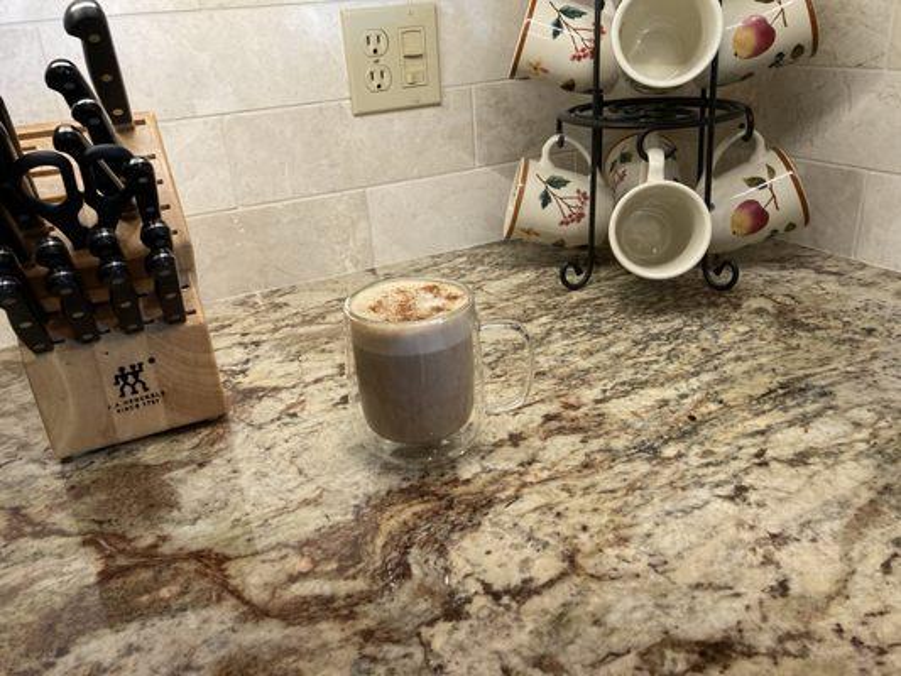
Is the breadth of the double-walled glass mug near 421,367 smaller than 30 cm? Reply YES or NO.
Answer: YES
How much is the width of the wooden knife block?
Answer: 12.2 cm
How wide must the gripper open to fit around the white ceramic mug near 660,225?
Answer: 8.4 cm
